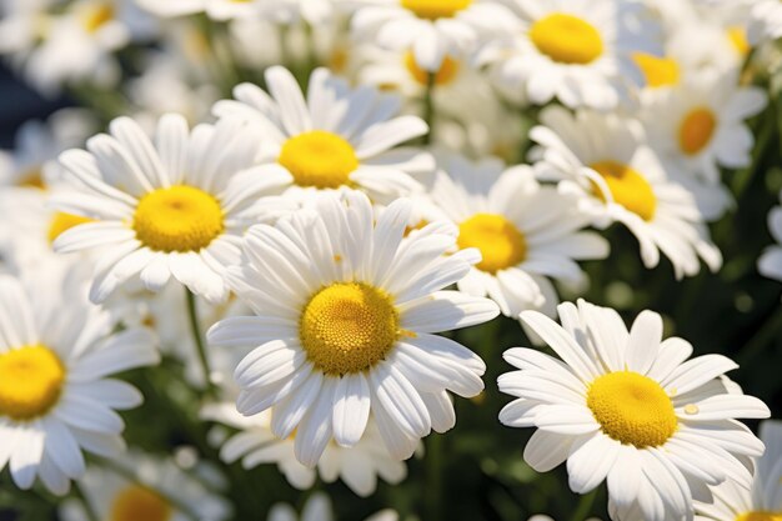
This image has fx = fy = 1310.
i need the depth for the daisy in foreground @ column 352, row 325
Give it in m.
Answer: About 0.265 m.
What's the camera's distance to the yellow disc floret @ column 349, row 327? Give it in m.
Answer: 0.265 m or so.
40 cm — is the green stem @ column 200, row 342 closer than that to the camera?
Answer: Yes.
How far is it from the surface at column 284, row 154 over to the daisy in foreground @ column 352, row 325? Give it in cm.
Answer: About 5.2 cm, straight-line.
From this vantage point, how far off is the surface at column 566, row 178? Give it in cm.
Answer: Its depth is about 30.4 cm.
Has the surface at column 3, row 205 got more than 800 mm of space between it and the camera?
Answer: No.
